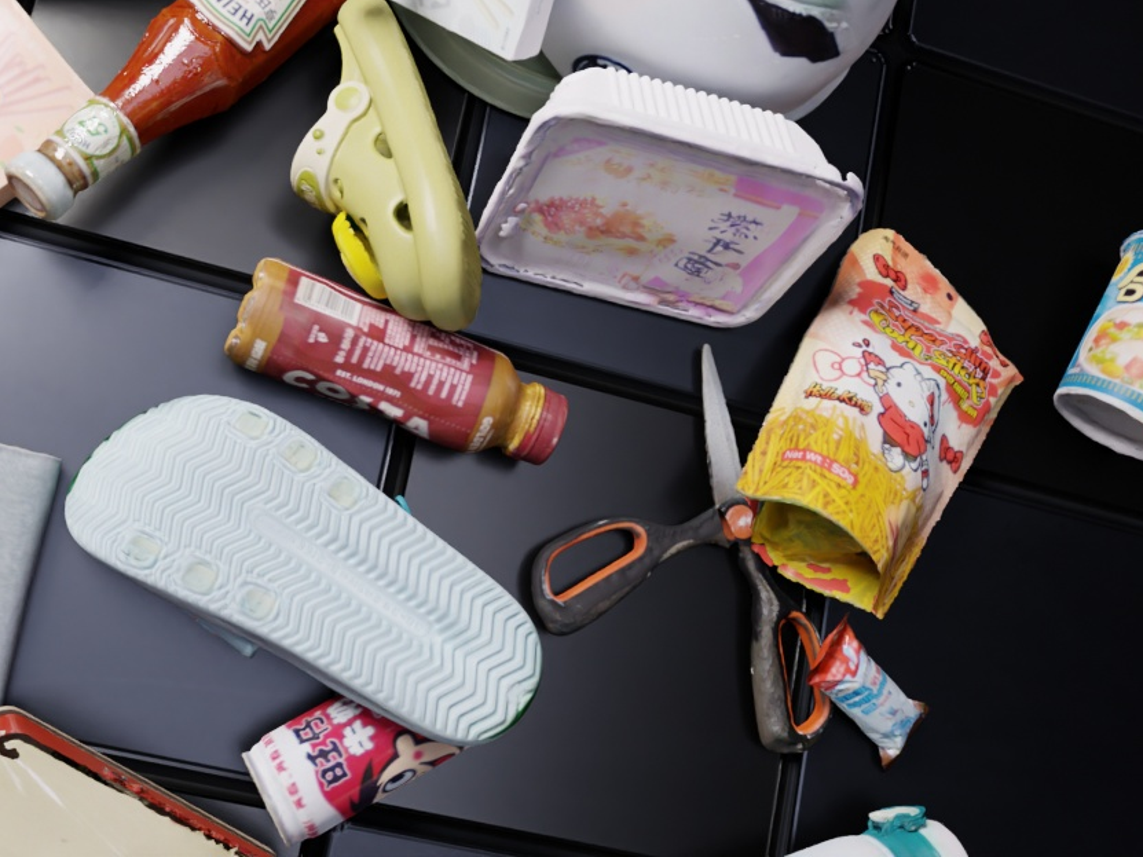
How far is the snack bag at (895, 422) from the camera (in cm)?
69.7
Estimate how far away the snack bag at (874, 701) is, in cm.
68.4
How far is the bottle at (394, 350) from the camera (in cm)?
64.8
